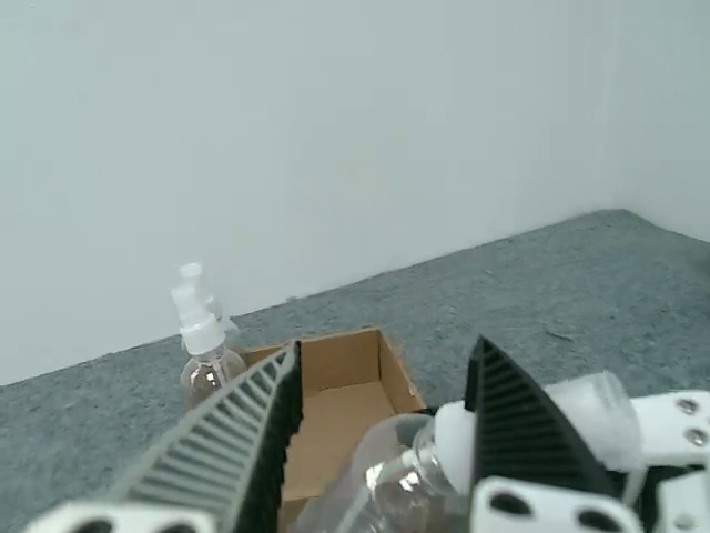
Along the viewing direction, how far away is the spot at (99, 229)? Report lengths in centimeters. 54
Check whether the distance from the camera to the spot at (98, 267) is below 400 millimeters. No.
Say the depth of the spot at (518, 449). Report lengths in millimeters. 82
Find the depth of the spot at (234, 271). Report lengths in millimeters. 609
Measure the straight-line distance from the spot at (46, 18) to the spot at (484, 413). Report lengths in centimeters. 53
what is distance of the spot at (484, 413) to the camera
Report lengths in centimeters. 9
